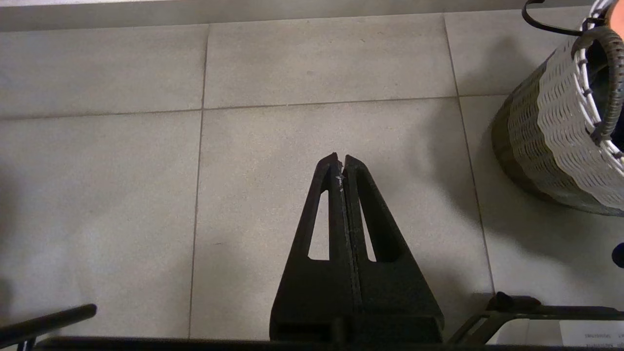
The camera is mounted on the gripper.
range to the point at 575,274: 0.62 m
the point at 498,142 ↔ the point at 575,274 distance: 0.30 m
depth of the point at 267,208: 0.67 m
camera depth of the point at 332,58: 0.75 m
